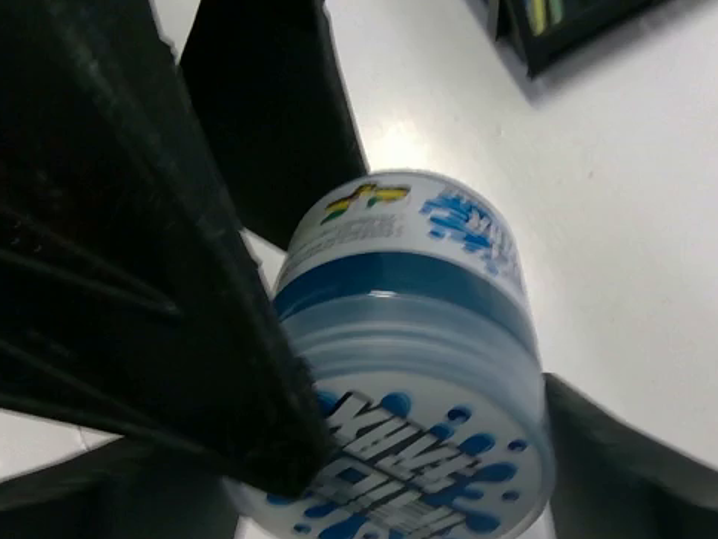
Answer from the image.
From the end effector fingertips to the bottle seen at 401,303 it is 2.1in.
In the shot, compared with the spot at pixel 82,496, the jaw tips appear higher.
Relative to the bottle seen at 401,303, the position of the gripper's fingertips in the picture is lower.
